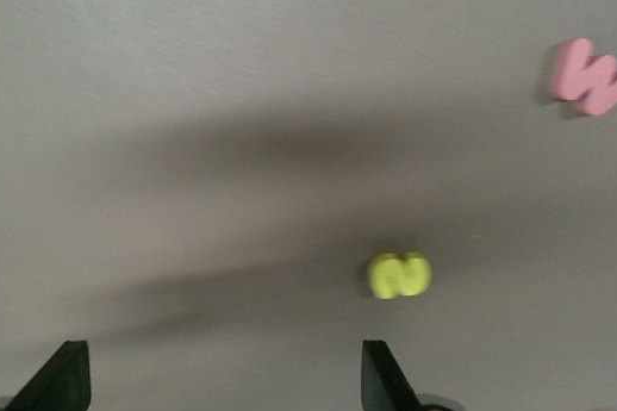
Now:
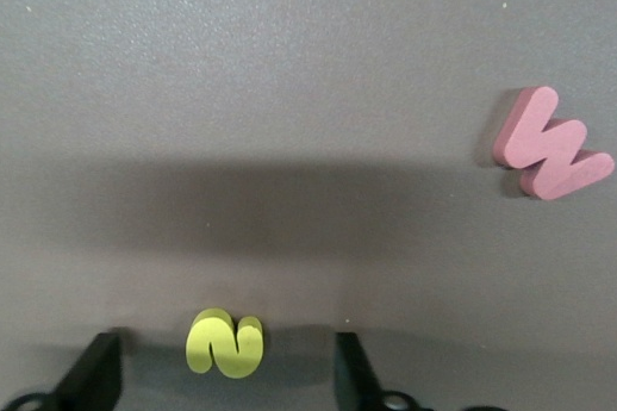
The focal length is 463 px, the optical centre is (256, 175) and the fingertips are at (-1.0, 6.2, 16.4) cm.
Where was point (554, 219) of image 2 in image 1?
[606, 126]
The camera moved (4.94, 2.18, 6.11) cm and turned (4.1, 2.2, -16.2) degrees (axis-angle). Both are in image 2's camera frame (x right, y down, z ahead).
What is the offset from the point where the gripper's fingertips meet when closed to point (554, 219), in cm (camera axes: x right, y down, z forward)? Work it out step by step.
Match in image 1: (606, 126)
Lens distortion: small
Without the rotation = (606, 126) rotated by (-4.1, -2.2, 16.2) degrees = (575, 254)
Parallax in y = 254 - 219 = 35 px
Pixels from centre = 254 - 175 = 79 px
Depth = (focal length * move down - pixels from centre * move ahead) / parallax = (463 * 2.18 - 79 * 6.11) / 35 = (1009.34 - 482.69) / 35 = 526.65 / 35 = 15.0 cm
Right of the camera = (x - centre x) * depth / focal length = (554 - 256) * 15.0 / 463 = 9.7 cm
Down from the camera = (y - centre y) * depth / focal length = (219 - 175) * 15.0 / 463 = 1.4 cm
Offset = (right, down, depth) - fingertips = (9.7, 1.4, 15.0) - (-1.0, 6.2, 16.4) = (10.7, -4.8, -1.4) cm
Is that point where the fingertips would close? no
